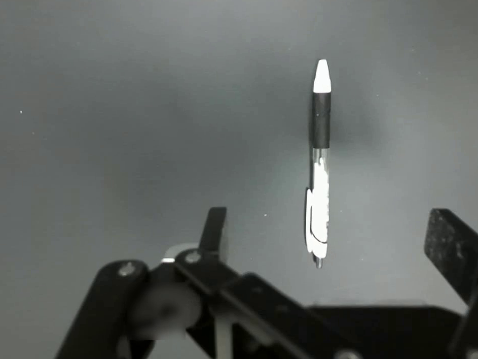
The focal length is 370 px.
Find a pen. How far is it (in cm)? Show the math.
Position in the image: (317, 193)
Opposite edges: (316, 265), (320, 60)
Span in pixels = √((320 − 316)² + (265 − 60)²) = 205 px
Actual span ≈ 14.0 cm
Depth = focal length × actual span / span in pixels = 370 × 14.0 / 205 = 25.3 cm
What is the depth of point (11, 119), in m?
0.24
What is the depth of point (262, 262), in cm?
26.8
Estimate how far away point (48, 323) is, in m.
0.28
